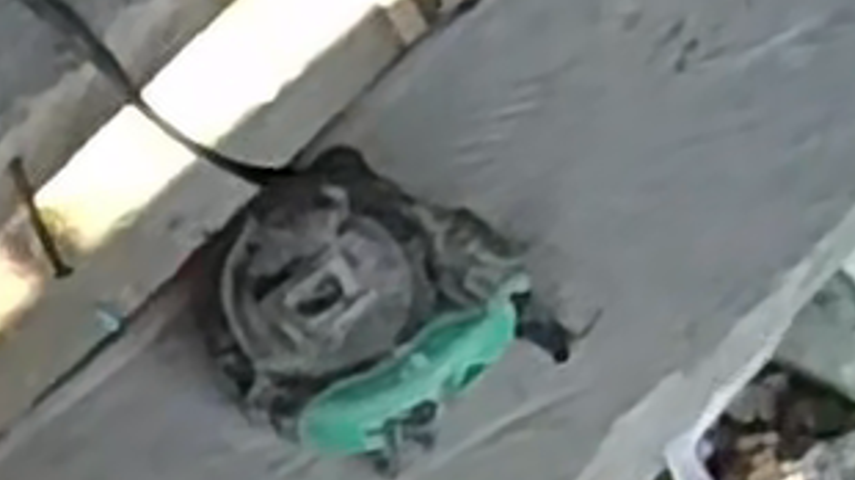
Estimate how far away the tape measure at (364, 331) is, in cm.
52.2
